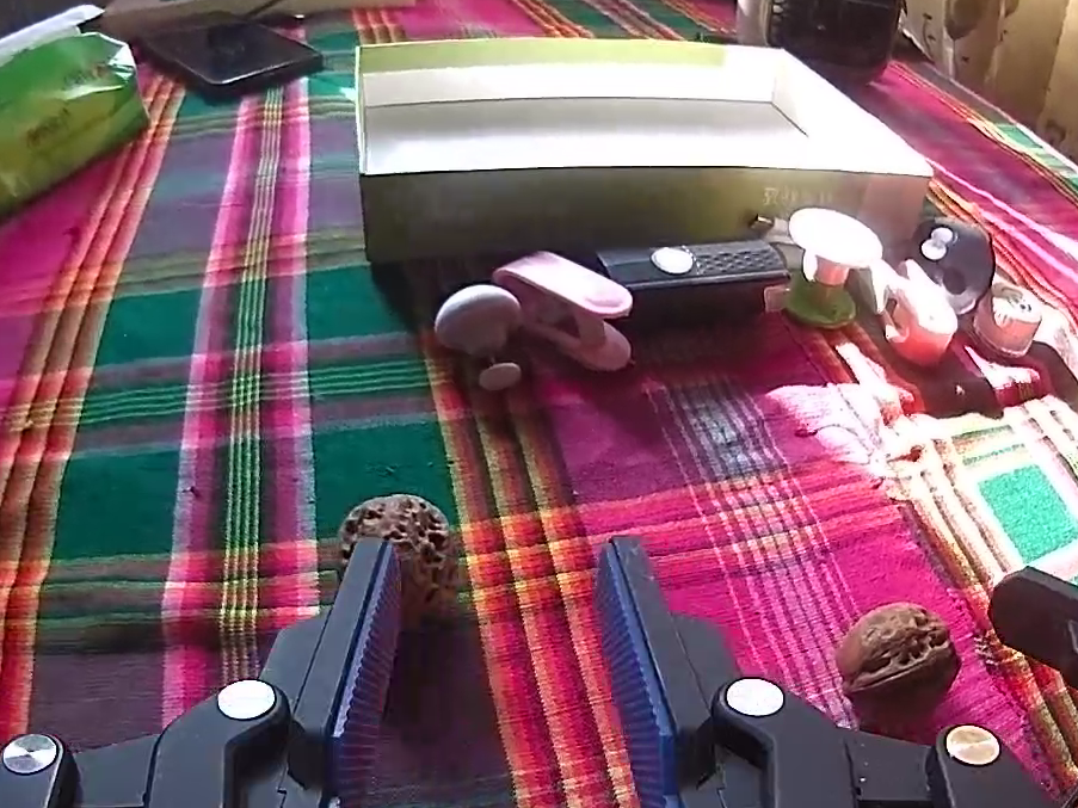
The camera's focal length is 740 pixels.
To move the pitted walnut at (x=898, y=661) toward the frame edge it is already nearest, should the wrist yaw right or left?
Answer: left
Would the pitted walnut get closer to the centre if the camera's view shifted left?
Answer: no
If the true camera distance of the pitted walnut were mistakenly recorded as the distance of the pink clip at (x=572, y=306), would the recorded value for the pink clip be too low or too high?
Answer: too low
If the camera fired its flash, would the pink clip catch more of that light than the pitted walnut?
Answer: no
